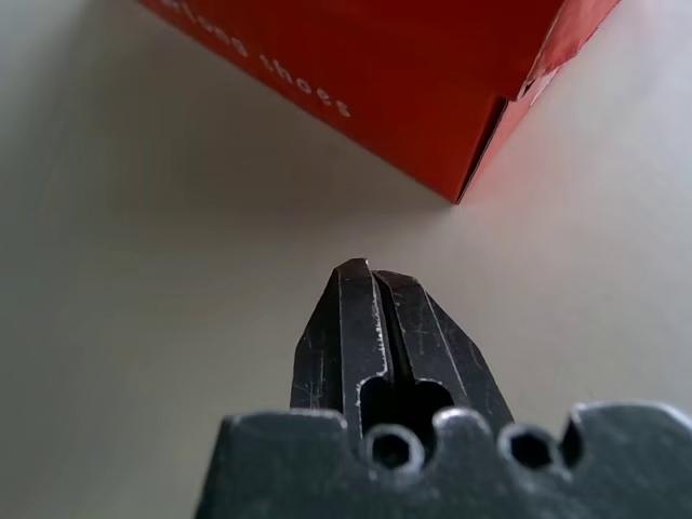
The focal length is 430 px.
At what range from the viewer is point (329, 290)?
0.079m

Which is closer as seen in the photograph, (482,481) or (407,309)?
(482,481)

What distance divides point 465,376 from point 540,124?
0.132m

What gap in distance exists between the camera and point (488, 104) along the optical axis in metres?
0.106

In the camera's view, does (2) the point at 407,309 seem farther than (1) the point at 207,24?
No

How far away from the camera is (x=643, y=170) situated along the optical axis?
5.94 inches

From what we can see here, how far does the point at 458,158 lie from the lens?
13.2 cm

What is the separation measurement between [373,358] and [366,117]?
0.354 feet

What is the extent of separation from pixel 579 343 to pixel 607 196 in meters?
0.054

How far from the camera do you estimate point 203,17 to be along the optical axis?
0.558 ft

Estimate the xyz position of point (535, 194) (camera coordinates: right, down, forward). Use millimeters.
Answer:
(71, -24, 153)

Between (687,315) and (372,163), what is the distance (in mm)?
118

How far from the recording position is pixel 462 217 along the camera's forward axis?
0.155 m

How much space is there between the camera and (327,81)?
0.147 meters

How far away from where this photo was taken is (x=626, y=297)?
0.138 m

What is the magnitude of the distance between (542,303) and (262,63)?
13.9cm

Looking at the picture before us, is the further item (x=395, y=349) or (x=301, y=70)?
(x=301, y=70)

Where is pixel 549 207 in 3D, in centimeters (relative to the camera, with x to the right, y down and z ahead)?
(7.5, -1.9, 15.1)

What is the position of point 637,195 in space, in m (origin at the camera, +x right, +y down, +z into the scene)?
(0.105, -0.023, 0.149)

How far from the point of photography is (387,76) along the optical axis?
0.403 feet

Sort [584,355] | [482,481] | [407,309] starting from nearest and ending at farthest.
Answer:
[482,481]
[407,309]
[584,355]

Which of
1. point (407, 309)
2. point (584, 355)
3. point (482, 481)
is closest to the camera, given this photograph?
point (482, 481)

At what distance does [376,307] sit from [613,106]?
14.6cm
